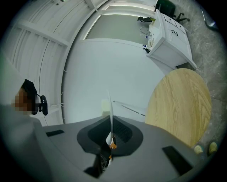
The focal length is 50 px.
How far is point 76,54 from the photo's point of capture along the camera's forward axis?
3.558ft

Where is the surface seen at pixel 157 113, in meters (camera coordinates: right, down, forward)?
(0.370, 0.192, 0.345)

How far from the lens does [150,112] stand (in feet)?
1.512

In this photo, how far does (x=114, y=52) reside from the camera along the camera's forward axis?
904 millimetres

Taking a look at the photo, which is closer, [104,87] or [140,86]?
[140,86]

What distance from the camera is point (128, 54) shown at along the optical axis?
0.861 meters

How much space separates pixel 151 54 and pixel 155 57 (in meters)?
0.114

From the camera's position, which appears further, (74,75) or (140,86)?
(74,75)

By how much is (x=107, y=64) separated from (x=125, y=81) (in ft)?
1.476

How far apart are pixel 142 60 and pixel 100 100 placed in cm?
111.1

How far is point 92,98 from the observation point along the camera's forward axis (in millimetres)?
1104

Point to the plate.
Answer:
(110, 110)

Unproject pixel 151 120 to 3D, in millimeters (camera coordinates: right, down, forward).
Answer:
(349, 278, 390)

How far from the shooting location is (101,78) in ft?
3.335

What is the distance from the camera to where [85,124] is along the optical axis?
6.2 cm

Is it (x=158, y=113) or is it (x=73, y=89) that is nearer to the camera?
(x=158, y=113)

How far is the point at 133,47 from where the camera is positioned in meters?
0.823

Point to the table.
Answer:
[180, 103]

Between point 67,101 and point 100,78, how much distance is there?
131.3cm
